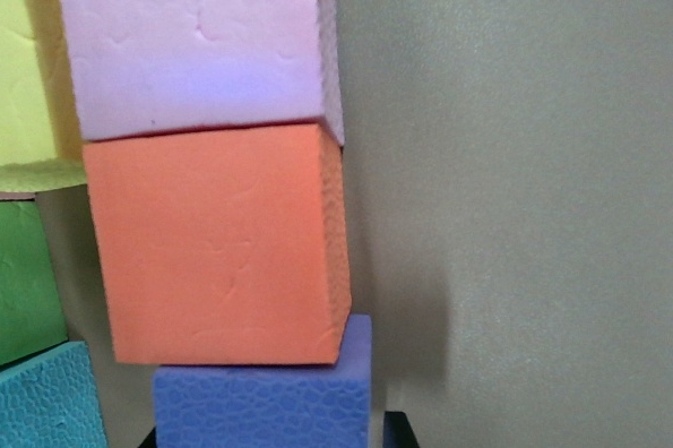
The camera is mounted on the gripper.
Operator: Scanning upward from the bottom edge of the image, which of the green block @ x=6, y=311 or the orange block @ x=222, y=226 do you hit last?
Robot: The orange block.
Operator: In photo terms, if a rope tied to the orange block @ x=222, y=226 is pulled leftwards, does the orange block @ x=222, y=226 move toward the centre or away from the centre?
Robot: Away from the centre.
Operator: Hand placement for shoving the green block @ x=6, y=311 away from the gripper: right or left side of it, from the camera's view?
Robot: Right.
Operator: If a flash went off at the camera, which object would its light reach first, the pink block @ x=171, y=65 or the green block @ x=6, y=311?
Robot: The pink block.
Operator: If a torch held at the camera lights two identical objects, which ends up lit more weakly, the pink block @ x=171, y=65 or the green block @ x=6, y=311?
Robot: The green block.
Operator: If the green block @ x=6, y=311 were slid right in the camera's view with the gripper held still, would the two get closer?
Robot: Yes.
